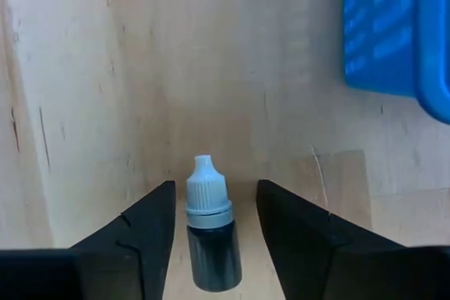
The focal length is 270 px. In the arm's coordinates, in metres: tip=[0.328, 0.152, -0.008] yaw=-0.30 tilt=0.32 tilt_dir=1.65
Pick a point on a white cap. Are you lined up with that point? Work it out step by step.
White cap: at (208, 209)
Going straight down, the gripper lands at: (222, 194)
Gap right in the picture ≈ -0.005 m
Gap up in the picture ≈ -0.001 m
Picture right, in the arm's axes = (cos(yaw), sin(yaw)) = (cos(-0.30), sin(-0.30)) = (0.955, -0.296)
Picture up, in the arm's axes = (-sin(yaw), cos(yaw)) = (0.296, 0.955)
Move = gap right * picture right + gap up * picture up = -0.005 * (0.955, -0.296) + (-0.001) * (0.296, 0.955) = (-0.005, 0.001) m
Target = tip + move = (0.328, 0.152) + (-0.005, 0.001) = (0.323, 0.153) m
Length of the move = sqrt((-0.005)^2 + 0.001^2) = 0.005 m
Lined up (within 0.02 m)? 0.005 < 0.02, so yes
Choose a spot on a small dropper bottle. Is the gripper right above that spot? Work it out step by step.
Small dropper bottle: at (212, 232)
Going straight down, the gripper lands at: (222, 194)
Gap right in the picture ≈ -0.003 m
Gap up in the picture ≈ -0.009 m
Picture right, in the arm's axes = (cos(yaw), sin(yaw)) = (cos(-0.30), sin(-0.30)) = (0.955, -0.296)
Picture up, in the arm's axes = (-sin(yaw), cos(yaw)) = (0.296, 0.955)
Move = gap right * picture right + gap up * picture up = -0.003 * (0.955, -0.296) + (-0.009) * (0.296, 0.955) = (-0.006, -0.008) m
Target = tip + move = (0.328, 0.152) + (-0.006, -0.008) = (0.322, 0.144) m
Length of the move = sqrt((-0.006)^2 + (-0.008)^2) = 0.010 m
Lined up (within 0.02 m)? 0.010 < 0.02, so yes
